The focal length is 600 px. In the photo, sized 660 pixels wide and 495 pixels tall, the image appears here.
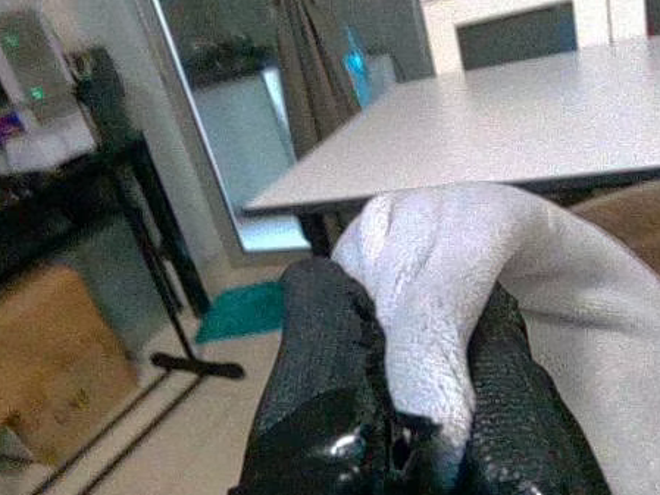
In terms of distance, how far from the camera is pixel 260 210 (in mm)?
797

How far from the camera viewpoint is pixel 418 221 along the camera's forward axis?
80 millimetres

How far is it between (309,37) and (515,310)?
5.025 ft

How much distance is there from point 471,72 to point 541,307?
1.122 meters

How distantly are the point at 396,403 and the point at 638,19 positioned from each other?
1.176 m

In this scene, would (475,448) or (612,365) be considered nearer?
(475,448)

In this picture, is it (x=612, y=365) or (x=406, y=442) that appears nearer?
(x=406, y=442)

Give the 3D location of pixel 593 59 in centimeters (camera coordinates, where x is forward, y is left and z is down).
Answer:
(97.2, -44.0, -31.4)

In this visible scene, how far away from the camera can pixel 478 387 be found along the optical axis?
0.208 feet

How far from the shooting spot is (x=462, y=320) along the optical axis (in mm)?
66

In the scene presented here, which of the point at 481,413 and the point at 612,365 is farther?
the point at 612,365

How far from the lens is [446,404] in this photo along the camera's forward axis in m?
0.060

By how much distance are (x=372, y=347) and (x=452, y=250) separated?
1.7cm

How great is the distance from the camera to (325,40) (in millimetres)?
1512

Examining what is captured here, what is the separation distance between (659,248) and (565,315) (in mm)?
420

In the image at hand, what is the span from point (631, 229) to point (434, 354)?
0.484 metres

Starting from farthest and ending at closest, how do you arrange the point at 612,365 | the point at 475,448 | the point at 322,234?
the point at 322,234
the point at 612,365
the point at 475,448

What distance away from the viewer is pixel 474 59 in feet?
3.846

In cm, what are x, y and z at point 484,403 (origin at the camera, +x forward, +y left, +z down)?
(6.2, -1.6, 1.6)

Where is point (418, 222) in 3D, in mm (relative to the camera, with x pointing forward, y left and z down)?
(80, -12, -3)

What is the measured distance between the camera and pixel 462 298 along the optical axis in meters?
0.068

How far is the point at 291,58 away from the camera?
1.548 m

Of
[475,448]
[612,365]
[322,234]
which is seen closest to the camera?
[475,448]
